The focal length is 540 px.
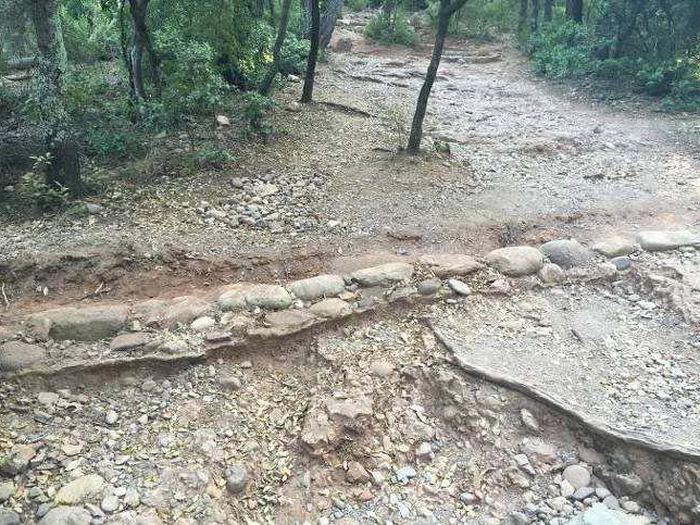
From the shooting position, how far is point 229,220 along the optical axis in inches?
194

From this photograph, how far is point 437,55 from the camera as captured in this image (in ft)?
19.1

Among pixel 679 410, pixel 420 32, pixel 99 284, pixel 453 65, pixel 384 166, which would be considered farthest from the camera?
pixel 420 32

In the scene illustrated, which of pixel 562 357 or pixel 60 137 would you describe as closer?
pixel 562 357

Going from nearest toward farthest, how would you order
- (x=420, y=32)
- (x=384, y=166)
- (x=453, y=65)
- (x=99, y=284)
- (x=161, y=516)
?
(x=161, y=516) < (x=99, y=284) < (x=384, y=166) < (x=453, y=65) < (x=420, y=32)

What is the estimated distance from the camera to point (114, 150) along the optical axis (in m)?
5.69

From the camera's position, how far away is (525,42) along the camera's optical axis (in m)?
12.7

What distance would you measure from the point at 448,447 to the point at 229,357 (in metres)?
1.50

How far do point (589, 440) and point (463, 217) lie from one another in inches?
101

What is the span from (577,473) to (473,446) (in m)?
0.59

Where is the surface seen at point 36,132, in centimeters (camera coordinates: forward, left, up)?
(563, 326, 136)

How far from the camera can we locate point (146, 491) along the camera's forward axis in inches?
109

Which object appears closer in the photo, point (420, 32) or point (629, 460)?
point (629, 460)

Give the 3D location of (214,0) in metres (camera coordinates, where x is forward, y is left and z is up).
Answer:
(5.90, 1.48, 2.86)

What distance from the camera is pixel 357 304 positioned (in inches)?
155

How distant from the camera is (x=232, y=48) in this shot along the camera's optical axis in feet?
20.5

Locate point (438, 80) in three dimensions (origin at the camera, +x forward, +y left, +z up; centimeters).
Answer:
(1089, -178, 365)

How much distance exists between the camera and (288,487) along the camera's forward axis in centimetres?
296

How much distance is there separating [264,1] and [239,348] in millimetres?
8569

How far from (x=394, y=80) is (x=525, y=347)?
7.93m

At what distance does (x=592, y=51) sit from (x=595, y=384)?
8.64 metres

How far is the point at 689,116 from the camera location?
8018 millimetres

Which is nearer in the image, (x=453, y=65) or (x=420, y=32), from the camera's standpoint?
(x=453, y=65)
